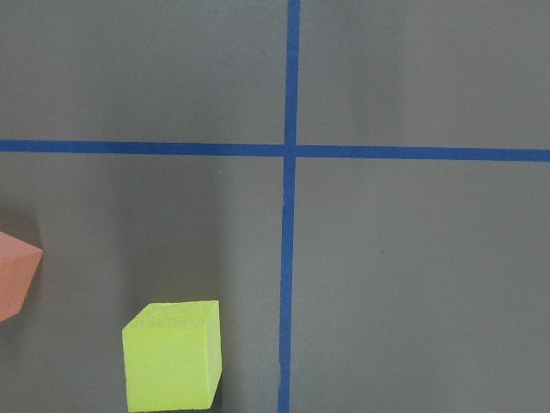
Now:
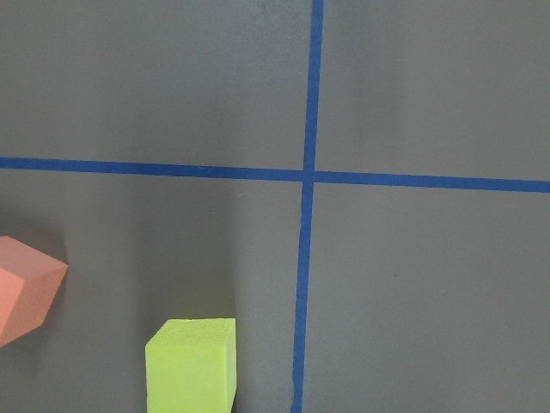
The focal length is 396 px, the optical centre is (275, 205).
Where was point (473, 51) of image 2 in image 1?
[459, 15]
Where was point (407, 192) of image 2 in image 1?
[393, 165]
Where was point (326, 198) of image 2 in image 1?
[309, 173]
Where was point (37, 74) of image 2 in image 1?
[2, 51]
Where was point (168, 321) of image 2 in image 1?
[149, 305]
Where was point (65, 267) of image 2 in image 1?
[40, 252]
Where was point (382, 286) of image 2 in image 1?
[369, 263]
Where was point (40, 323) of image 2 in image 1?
[17, 311]
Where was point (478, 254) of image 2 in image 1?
[467, 227]
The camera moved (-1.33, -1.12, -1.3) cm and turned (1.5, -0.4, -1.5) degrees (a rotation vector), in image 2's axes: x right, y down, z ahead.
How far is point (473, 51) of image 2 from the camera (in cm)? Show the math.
In image 1: (459, 15)
Lens distortion: small
Corrected for the turn = (459, 15) rotated by (-1.5, 0.4, 1.5) degrees = (465, 32)
Shift in y = 32 - 51 = -19 px
Pixels from centre = 32 - 205 = -173 px
Depth = (focal length * move down - pixels from centre * move ahead) / shift = (396 * (-1.12) - (-173) * (-1.3)) / (-19) = (-443.52 - 224.9) / (-19) = -668.42 / (-19) = 35.2 cm
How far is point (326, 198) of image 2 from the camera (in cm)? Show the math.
In image 1: (309, 173)
Lens distortion: small
Corrected for the turn = (309, 173) rotated by (-1.5, 0.4, 1.5) degrees = (312, 184)
Shift in x = 312 - 326 = -14 px
Pixels from centre = 312 - 275 = 37 px
Depth = (focal length * move right - pixels from centre * move ahead) / shift = (396 * (-1.33) - 37 * (-1.3)) / (-14) = (-526.68 - (-48.1)) / (-14) = -478.58 / (-14) = 34.2 cm
